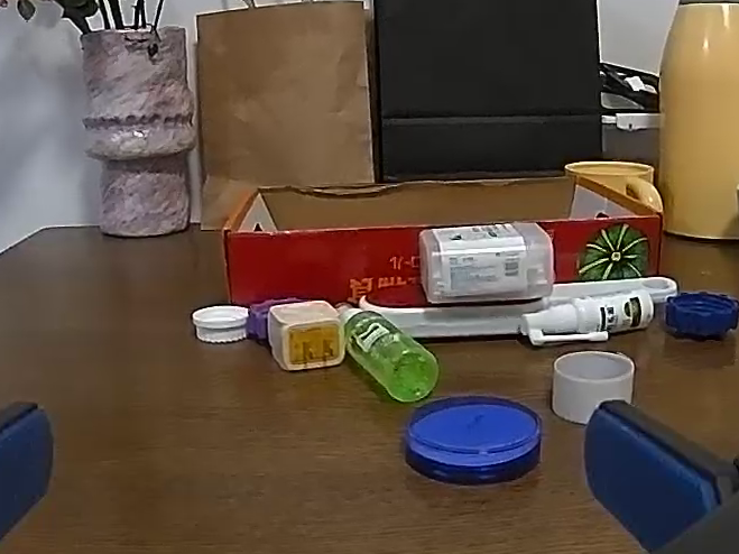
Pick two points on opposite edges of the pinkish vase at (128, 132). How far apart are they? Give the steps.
Physical span ~ 12.4 cm
Edges: (87, 134), (194, 130)
Span in the image = sqrt((194 - 87)**2 + (134 - 130)**2) = 107 px
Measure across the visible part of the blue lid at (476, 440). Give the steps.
Physical span ~ 6.4 cm
Edges: (405, 440), (539, 440)
Span in the image = 539 - 405 = 134 px
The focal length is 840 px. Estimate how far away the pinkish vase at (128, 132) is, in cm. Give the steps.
Depth = focal length * physical span / span in the image = 840 * 12.4 / 107 = 97.3 cm
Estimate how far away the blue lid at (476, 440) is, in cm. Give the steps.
Depth = focal length * physical span / span in the image = 840 * 6.4 / 134 = 40.1 cm
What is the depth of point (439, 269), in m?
0.527
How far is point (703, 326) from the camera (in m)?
0.513
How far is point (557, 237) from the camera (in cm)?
59.1
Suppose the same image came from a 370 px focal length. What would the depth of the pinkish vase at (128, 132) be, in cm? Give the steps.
Depth = focal length * physical span / span in the image = 370 * 12.4 / 107 = 42.9 cm
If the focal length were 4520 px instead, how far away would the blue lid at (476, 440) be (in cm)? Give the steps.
Depth = focal length * physical span / span in the image = 4520 * 6.4 / 134 = 215.9 cm
